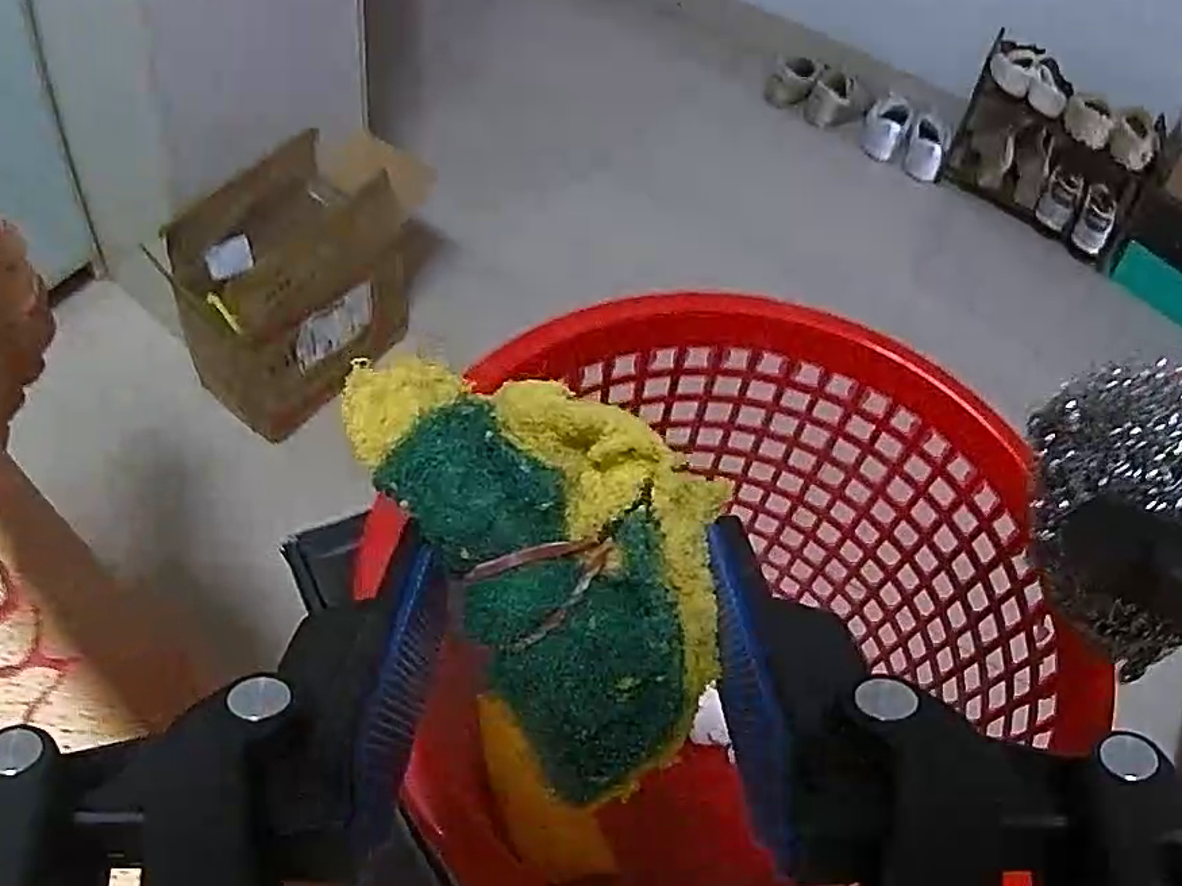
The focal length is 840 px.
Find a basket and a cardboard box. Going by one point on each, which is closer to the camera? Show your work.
Basket: pixel (880, 489), depth ≈ 27.2 cm
Cardboard box: pixel (287, 269), depth ≈ 88.6 cm
Comparison: 27.2 < 88.6
Closer to the camera: basket
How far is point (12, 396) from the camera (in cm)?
48.8
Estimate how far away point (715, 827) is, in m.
0.289
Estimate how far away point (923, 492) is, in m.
0.258
